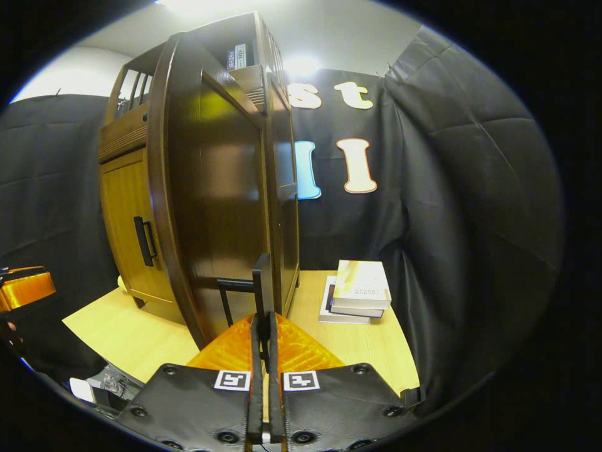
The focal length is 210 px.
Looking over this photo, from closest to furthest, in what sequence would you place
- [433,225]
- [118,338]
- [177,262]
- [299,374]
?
[299,374], [177,262], [118,338], [433,225]

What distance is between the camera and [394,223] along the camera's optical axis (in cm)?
93.4

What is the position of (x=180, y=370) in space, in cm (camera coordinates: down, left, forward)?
(7.0, 4.7, 5.2)

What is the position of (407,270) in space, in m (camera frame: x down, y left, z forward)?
(0.237, -0.535, 0.876)

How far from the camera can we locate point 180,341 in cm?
39.9

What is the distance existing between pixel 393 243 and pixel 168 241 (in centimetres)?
102.0

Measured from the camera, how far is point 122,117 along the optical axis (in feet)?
0.984

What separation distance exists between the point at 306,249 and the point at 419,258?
0.542 meters

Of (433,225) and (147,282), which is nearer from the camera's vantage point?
(147,282)

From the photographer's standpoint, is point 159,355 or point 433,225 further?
point 433,225

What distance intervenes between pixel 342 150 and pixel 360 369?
962mm

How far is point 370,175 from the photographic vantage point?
903 mm

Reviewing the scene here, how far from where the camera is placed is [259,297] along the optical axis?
0.118 meters

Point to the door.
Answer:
(214, 189)

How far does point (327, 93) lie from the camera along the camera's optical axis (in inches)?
34.17

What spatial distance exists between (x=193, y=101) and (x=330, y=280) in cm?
71.9

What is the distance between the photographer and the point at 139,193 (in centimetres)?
35.2

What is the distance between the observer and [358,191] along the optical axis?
0.895 metres
